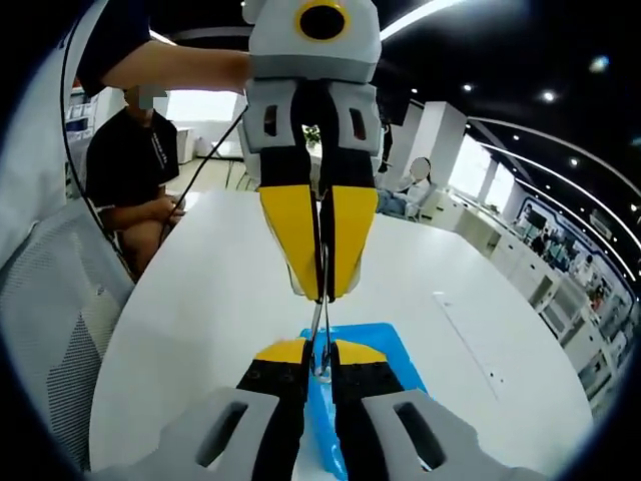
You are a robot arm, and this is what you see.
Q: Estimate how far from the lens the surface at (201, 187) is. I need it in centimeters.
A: 243.3 centimeters
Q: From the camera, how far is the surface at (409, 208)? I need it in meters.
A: 2.181 meters
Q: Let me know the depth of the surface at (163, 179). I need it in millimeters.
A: 659 millimeters
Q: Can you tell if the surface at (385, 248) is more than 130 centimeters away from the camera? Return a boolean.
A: false
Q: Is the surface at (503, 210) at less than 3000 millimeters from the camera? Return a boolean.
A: false
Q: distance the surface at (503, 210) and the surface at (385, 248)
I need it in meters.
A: 5.788 meters
